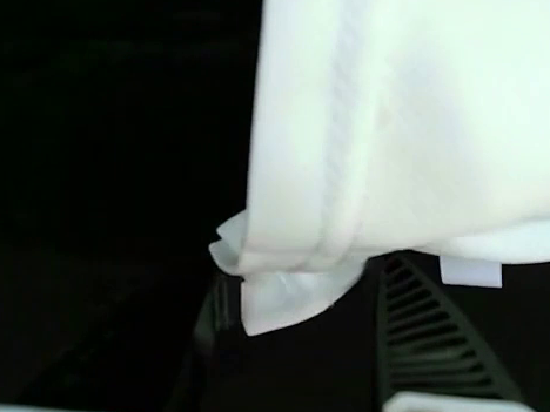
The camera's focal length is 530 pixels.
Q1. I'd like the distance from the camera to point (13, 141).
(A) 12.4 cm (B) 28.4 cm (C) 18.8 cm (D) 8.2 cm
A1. (A)

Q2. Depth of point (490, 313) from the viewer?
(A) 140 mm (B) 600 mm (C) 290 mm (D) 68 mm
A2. (A)

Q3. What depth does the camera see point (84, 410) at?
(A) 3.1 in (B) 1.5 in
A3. (A)

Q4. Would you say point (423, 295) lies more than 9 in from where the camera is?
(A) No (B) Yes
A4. (A)

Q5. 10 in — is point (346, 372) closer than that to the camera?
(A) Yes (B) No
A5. (A)

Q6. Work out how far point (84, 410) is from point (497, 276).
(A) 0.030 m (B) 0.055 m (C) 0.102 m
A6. (C)

